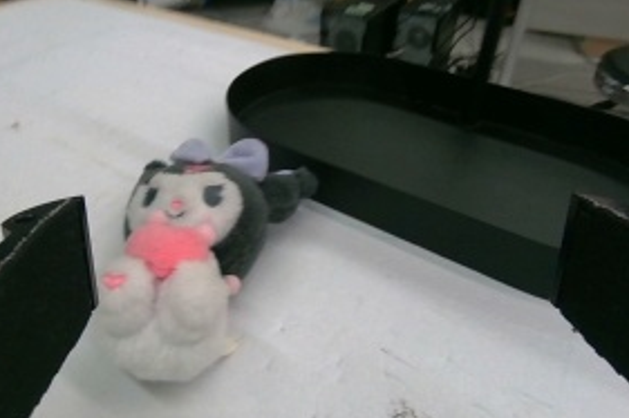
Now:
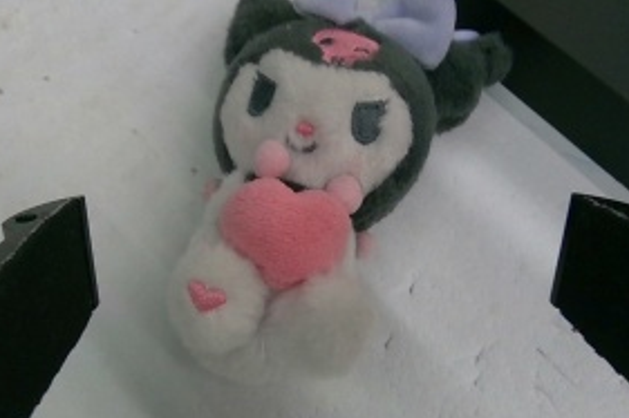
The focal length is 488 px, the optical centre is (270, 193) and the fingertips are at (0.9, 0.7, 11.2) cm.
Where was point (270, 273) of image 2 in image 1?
[155, 264]
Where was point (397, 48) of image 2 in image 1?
[233, 168]
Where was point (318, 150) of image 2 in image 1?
[185, 214]
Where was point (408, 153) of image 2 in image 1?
[243, 209]
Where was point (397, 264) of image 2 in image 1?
[268, 314]
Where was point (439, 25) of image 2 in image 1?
[257, 156]
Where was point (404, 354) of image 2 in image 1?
[282, 370]
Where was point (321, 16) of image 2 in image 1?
[185, 160]
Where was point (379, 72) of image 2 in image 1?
[218, 171]
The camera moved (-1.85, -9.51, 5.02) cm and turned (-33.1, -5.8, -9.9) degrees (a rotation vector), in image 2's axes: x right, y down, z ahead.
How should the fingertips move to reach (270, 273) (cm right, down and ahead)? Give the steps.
In image 1: (155, 264)
Lens distortion: small
With the camera's turn undone = (155, 264) rotated by (33.1, 5.8, 9.9) degrees = (213, -49)
Parallax in y = -49 - 273 = -322 px
Pixels from centre = -49 - 193 = -242 px
Depth = (focal length * move down - pixels from centre * move ahead) / parallax = (488 * (-9.51) - (-242) * 5.02) / (-322) = (-4640.88 - (-1214.84)) / (-322) = -3426.04 / (-322) = 10.6 cm
Right of the camera = (x - centre x) * depth / focal length = (270 - 270) * 10.6 / 488 = 0.0 cm
Down from the camera = (y - centre y) * depth / focal length = (273 - 193) * 10.6 / 488 = 1.7 cm
Offset = (right, down, depth) - fingertips = (0.0, 1.7, 10.6) - (0.9, 0.7, 11.2) = (-0.9, 1.0, -0.6) cm
Would closing now pinch that exact spot? yes
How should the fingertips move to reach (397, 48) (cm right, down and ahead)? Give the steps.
In image 1: (233, 168)
Lens distortion: small
With the camera's turn undone = (233, 168) rotated by (33.1, 5.8, 9.9) degrees = (316, -163)
Parallax in y = -163 - 48 = -211 px
Pixels from centre = -163 - 193 = -356 px
Depth = (focal length * move down - pixels from centre * move ahead) / parallax = (488 * (-9.51) - (-356) * 5.02) / (-211) = (-4640.88 - (-1787.12)) / (-211) = -2853.76 / (-211) = 13.5 cm
Right of the camera = (x - centre x) * depth / focal length = (397 - 270) * 13.5 / 488 = 3.5 cm
Down from the camera = (y - centre y) * depth / focal length = (48 - 193) * 13.5 / 488 = -4.0 cm
Offset = (right, down, depth) - fingertips = (3.5, -4.0, 13.5) - (0.9, 0.7, 11.2) = (2.6, -4.7, 2.3) cm
Would closing now pinch that exact spot? no
